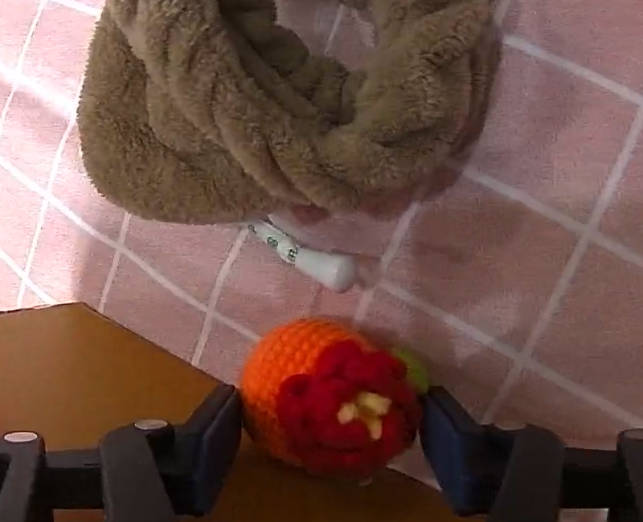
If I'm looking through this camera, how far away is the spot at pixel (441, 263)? 0.151 meters
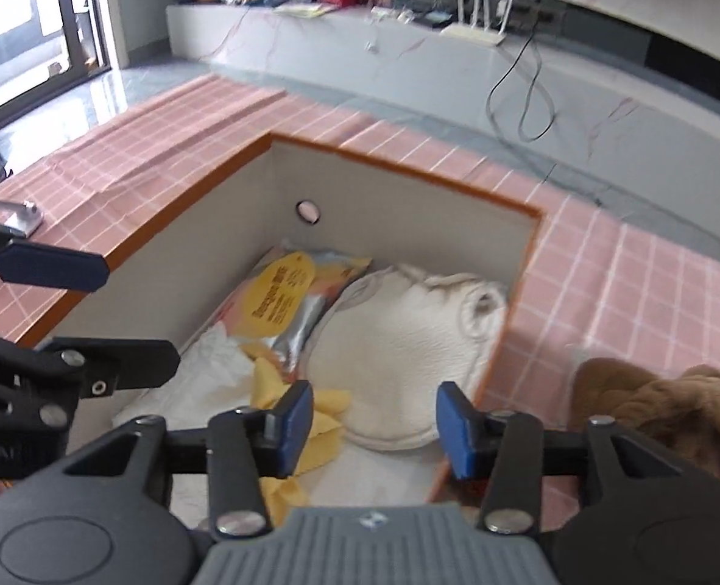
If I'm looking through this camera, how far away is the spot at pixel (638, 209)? 1.178 meters
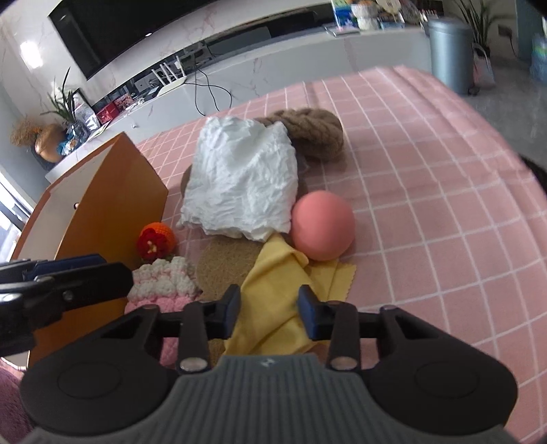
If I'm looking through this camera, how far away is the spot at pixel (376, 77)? 0.385 meters
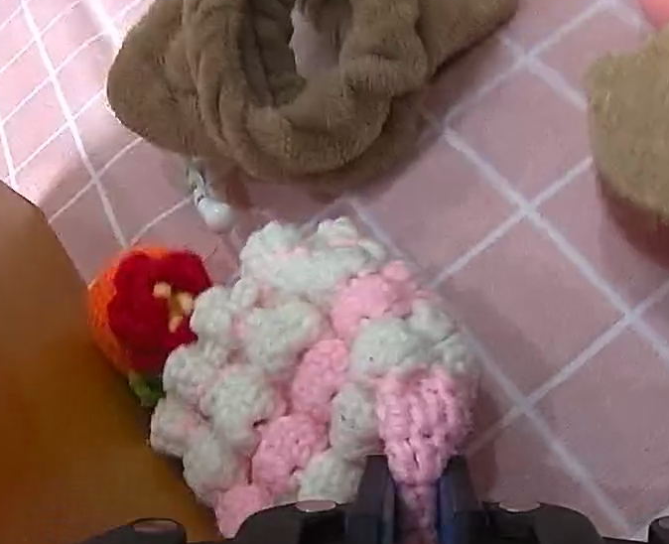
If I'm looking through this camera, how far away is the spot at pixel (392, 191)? 0.228 meters
